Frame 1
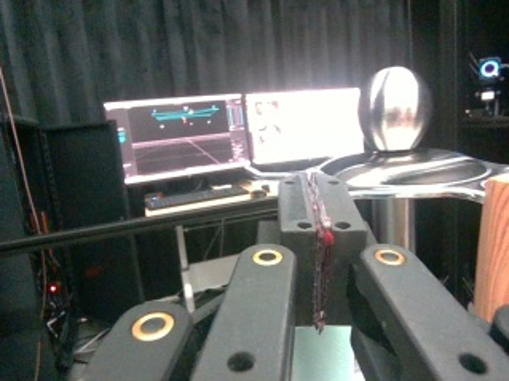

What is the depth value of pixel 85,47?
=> About 1.74 m from the camera.
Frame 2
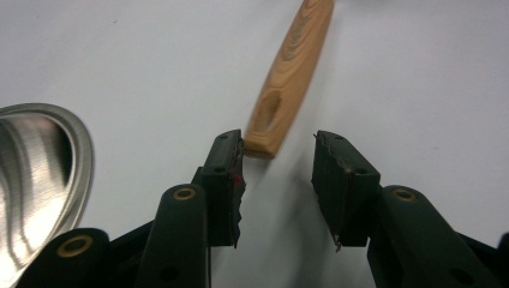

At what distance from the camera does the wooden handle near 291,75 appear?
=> Estimated at 0.12 m.
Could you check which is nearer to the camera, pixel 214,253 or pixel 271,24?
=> Pixel 214,253, by the look of it.
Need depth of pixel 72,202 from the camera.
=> Depth: 0.12 m.
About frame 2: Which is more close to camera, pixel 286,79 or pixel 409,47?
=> Pixel 286,79 is in front.
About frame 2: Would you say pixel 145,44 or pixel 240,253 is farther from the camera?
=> Pixel 145,44 is more distant.
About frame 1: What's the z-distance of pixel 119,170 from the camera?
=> Depth: 1.45 m.
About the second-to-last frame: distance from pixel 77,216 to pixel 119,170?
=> Approximately 0.38 m.
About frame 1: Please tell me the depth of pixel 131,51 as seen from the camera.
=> Pixel 131,51 sits about 1.81 m away.
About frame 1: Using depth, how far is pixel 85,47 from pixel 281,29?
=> I'd say 1.07 m.
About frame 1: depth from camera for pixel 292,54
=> That's 2.09 m.
